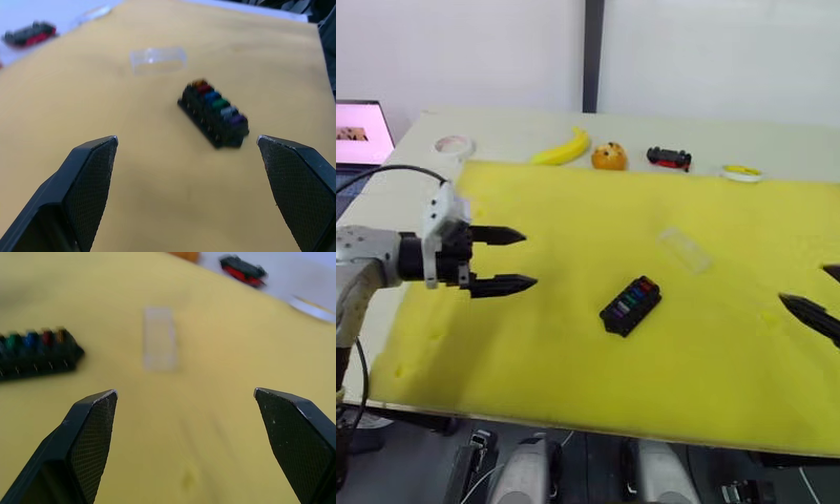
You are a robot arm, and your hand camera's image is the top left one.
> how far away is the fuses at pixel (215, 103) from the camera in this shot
approximately 26 cm
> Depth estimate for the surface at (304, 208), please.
approximately 7 cm
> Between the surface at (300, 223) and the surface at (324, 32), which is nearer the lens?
the surface at (300, 223)
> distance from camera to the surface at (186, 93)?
approximately 29 cm
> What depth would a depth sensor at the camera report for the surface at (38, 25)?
approximately 44 cm
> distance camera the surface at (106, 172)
approximately 8 cm
